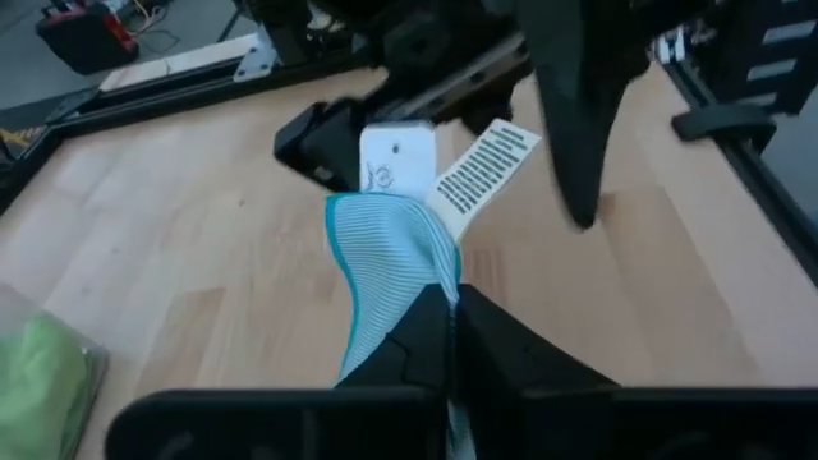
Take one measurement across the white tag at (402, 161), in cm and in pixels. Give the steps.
Actual size ≈ 2.7 cm
Edge pixels: (359, 161), (435, 161)
Apparent size = 435 − 359 = 76 px
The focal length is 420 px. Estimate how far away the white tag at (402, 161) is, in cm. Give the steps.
Distance from the camera = focal length × actual size ÷ apparent size = 420 × 2.7 ÷ 76 = 14.9 cm
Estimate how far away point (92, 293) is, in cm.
36.1
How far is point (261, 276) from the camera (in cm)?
32.3
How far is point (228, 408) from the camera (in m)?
0.035
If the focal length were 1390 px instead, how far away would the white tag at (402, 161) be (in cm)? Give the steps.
Distance from the camera = focal length × actual size ÷ apparent size = 1390 × 2.7 ÷ 76 = 49.4 cm
